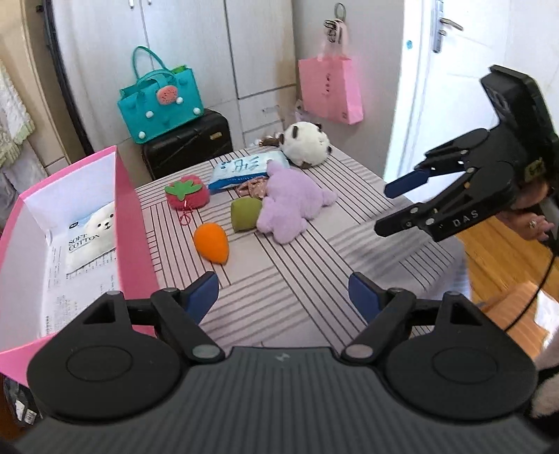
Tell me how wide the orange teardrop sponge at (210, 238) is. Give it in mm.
approximately 37 mm
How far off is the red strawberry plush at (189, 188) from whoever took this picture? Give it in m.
approximately 0.340 m
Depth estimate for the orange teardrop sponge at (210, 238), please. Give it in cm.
approximately 27.5 cm
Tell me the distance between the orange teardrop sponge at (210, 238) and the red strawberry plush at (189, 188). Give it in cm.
approximately 10.2 cm
